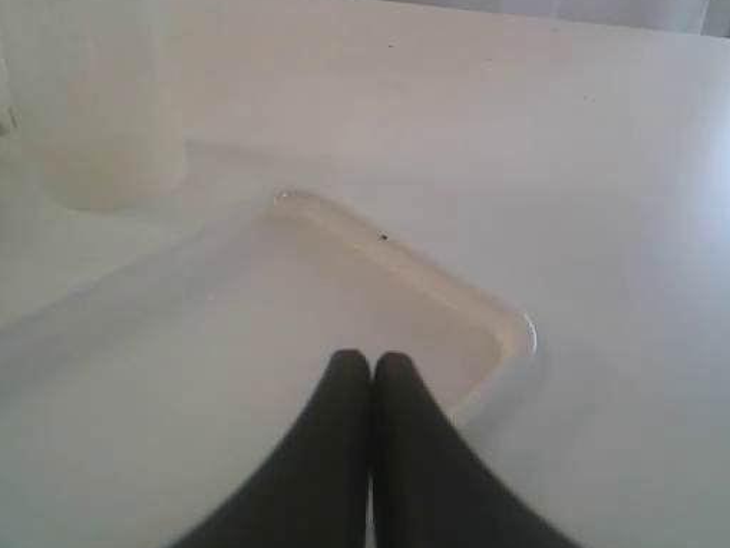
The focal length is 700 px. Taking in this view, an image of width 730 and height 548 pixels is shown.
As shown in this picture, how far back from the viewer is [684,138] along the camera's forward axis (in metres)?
0.492

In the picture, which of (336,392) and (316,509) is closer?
(316,509)

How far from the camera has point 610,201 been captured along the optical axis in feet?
1.379

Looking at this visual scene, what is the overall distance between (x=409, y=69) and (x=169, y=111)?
248 mm

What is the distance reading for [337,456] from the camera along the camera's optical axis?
0.280 feet

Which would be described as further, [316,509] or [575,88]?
[575,88]

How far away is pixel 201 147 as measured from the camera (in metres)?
0.441

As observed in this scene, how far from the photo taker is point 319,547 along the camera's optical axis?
0.066 metres

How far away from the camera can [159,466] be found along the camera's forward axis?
26.1cm

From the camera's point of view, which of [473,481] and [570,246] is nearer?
[473,481]

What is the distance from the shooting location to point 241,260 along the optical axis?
1.166 feet

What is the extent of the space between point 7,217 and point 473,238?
0.246 m

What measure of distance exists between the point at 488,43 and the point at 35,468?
0.507m

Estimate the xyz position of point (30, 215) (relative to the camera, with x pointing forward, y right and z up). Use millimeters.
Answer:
(374, -176, 31)

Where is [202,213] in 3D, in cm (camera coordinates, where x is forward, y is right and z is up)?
(38.5, -8.9, 3.3)

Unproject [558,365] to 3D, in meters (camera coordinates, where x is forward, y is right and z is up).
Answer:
(0.312, 0.084, -0.040)

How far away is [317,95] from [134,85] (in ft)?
0.632

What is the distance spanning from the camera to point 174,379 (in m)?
0.293

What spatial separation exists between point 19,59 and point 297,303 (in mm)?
166

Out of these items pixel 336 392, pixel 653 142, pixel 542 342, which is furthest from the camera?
pixel 653 142

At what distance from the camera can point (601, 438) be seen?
11.12 inches

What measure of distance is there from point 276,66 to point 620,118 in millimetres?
263

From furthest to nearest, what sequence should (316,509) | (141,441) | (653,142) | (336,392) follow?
(653,142) → (141,441) → (336,392) → (316,509)
